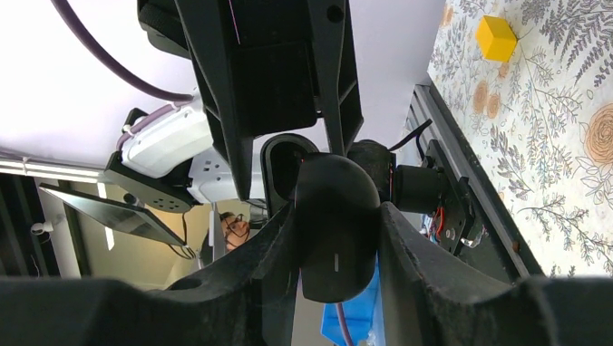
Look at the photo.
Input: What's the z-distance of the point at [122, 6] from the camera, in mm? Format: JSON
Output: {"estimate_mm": 714}
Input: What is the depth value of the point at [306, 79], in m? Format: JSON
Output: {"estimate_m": 0.214}
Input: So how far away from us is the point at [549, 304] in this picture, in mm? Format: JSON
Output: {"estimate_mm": 32}
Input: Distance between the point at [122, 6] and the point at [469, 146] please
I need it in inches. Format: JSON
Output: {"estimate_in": 25.2}
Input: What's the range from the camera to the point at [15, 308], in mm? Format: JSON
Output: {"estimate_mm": 35}
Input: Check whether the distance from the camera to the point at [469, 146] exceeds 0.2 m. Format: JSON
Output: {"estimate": true}
